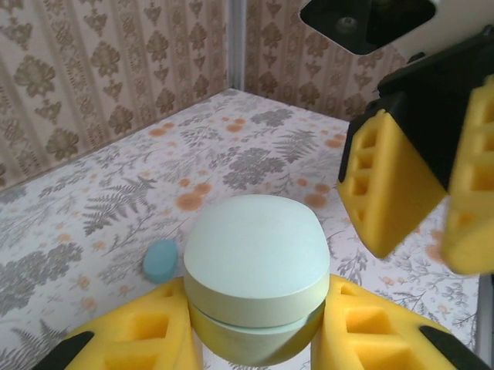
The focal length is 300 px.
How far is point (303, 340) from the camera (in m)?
0.072
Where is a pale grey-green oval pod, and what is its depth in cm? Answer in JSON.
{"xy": [256, 256], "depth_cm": 7.3}
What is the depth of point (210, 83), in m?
0.922
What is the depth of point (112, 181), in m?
0.555
